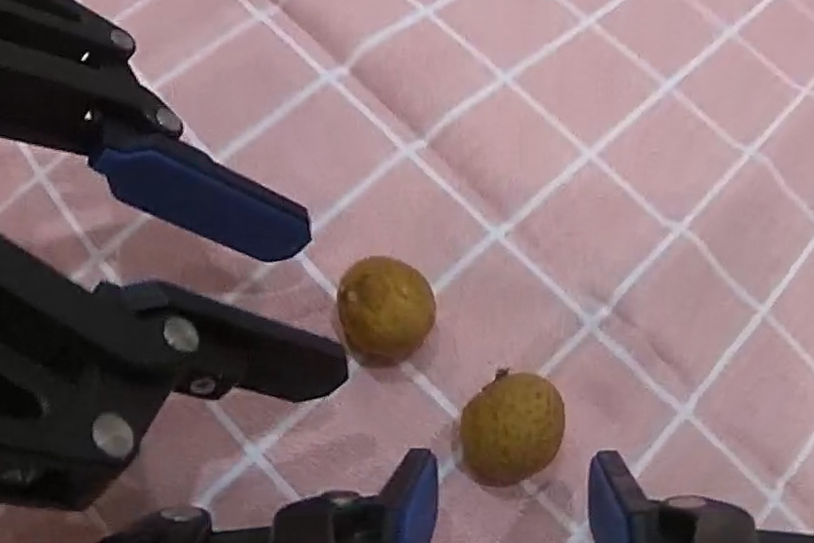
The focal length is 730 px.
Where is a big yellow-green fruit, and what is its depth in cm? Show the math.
Position in the image: (513, 422)
Opposite edges: (512, 373), (512, 484)
Span in pixels = 484 - 373 = 111 px
Physical span ≈ 2.8 cm
Distance = focal length * physical span / span in pixels = 730 * 2.8 / 111 = 18.4 cm
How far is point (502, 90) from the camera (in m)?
0.241
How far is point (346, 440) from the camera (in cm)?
19.0
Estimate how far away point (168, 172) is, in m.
0.145
